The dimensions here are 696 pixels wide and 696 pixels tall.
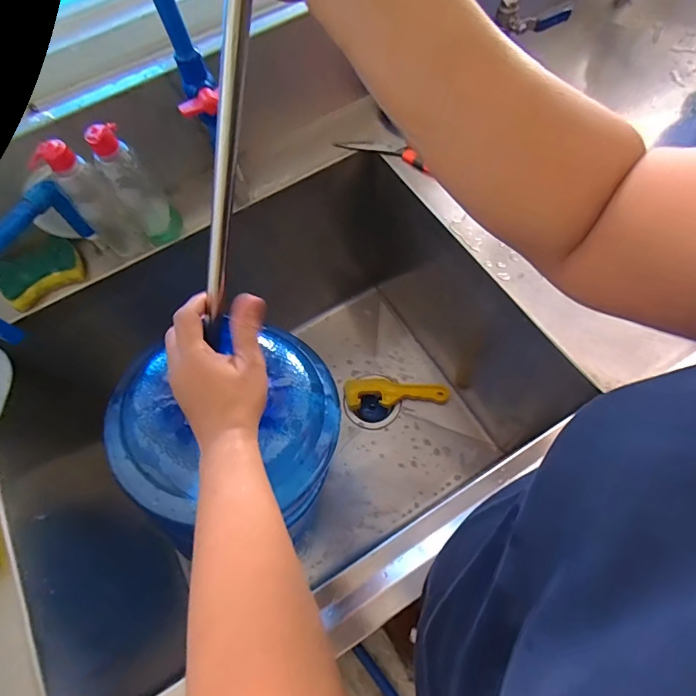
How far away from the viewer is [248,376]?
1.177ft

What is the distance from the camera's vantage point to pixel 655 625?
6.02 inches

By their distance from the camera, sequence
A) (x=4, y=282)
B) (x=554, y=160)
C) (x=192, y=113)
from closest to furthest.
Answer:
(x=554, y=160) < (x=192, y=113) < (x=4, y=282)

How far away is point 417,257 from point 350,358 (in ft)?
0.827

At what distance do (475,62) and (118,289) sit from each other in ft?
2.628

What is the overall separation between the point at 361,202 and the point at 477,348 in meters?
0.361

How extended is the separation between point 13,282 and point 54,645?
41.7cm

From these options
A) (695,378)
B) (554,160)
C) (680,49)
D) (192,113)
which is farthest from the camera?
(680,49)

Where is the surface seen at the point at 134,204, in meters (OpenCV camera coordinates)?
(-0.251, -0.168, 0.509)

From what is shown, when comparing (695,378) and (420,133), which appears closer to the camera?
(695,378)

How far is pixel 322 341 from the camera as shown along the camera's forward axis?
922 mm

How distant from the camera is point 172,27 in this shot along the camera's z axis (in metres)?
0.430

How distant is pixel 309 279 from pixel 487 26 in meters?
0.733

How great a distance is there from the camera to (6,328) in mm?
509

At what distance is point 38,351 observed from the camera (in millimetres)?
772

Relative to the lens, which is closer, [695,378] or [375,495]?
[695,378]

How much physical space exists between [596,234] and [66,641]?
58.8cm

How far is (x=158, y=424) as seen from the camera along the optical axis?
0.437 metres

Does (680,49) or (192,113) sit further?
(680,49)

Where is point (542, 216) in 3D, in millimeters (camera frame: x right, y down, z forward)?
(120, -81, 266)

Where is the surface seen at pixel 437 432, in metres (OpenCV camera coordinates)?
(0.174, 0.164, 0.838)

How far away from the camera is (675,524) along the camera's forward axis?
0.539ft

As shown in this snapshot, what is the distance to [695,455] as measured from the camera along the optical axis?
169 millimetres
